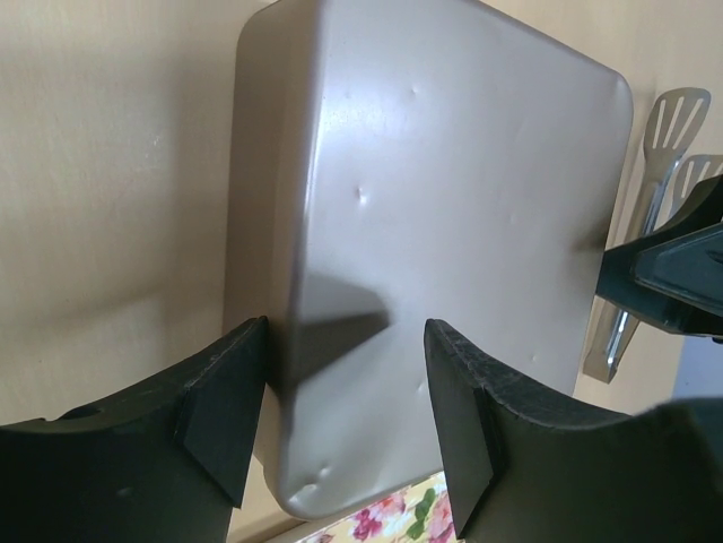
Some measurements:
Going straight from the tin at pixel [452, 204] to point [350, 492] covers 11.1 cm.
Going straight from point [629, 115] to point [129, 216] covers 22.8 cm.
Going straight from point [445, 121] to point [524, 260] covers 7.6 cm.
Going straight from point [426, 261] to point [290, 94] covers 7.1 cm.
